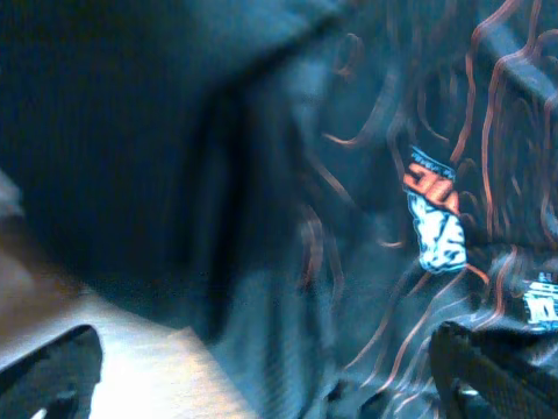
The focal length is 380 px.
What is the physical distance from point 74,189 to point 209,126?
1.89 inches

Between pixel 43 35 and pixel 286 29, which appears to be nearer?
pixel 43 35

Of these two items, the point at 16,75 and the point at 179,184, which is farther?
the point at 179,184

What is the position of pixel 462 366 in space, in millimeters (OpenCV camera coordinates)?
(39, 33, 80)

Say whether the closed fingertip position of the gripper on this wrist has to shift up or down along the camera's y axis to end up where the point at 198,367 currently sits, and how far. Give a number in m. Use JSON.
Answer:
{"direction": "down", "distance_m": 0.022}

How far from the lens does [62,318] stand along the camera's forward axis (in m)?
0.104

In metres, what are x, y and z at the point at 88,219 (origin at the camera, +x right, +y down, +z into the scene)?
(-0.055, 0.003, 0.107)

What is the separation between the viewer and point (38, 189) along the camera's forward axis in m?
0.098

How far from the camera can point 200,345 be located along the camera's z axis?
5.05 inches

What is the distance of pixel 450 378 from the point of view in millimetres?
85

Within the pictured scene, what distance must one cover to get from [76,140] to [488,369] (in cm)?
11.3

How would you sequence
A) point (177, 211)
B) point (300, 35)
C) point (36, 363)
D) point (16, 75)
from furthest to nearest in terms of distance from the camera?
point (300, 35) > point (177, 211) > point (16, 75) > point (36, 363)

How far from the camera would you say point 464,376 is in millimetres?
80

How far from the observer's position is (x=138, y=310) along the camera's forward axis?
0.386ft

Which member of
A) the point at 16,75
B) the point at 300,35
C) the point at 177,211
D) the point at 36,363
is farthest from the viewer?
the point at 300,35

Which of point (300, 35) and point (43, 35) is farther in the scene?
point (300, 35)

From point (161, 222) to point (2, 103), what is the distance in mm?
53

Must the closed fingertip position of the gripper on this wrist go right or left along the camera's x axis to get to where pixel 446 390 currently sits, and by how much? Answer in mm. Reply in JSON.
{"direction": "right", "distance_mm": 42}

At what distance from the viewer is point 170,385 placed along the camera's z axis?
4.95 inches

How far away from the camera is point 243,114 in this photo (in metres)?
0.134

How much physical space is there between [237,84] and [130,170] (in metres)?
0.050

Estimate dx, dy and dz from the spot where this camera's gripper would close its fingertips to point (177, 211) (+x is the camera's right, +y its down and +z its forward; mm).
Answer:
(-30, -33, 29)

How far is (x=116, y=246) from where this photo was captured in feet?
0.368

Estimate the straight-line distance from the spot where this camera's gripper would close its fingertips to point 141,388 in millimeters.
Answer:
53

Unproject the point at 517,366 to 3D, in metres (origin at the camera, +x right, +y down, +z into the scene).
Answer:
(0.046, 0.030, 0.074)

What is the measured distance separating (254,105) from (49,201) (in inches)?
2.89
